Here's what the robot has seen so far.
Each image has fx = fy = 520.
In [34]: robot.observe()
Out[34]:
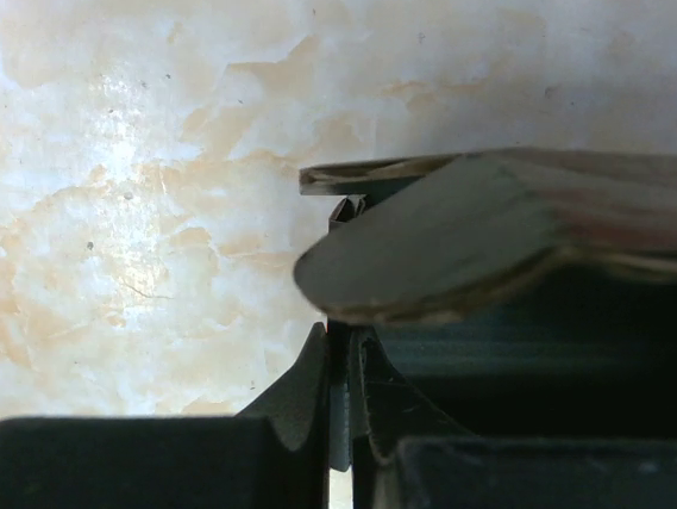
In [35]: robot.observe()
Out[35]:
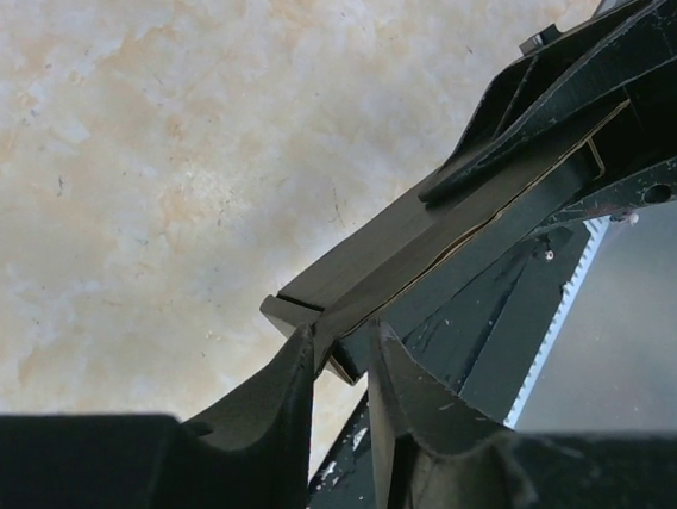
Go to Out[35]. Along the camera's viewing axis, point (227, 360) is 32 cm out.
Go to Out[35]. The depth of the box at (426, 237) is 18 cm.
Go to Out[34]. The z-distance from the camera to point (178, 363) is 19 cm.
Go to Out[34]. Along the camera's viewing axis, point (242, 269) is 18 cm out.
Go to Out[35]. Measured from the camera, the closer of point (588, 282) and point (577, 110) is point (577, 110).
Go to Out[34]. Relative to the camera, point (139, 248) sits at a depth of 18 cm.
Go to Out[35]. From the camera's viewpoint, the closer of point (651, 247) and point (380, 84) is point (380, 84).
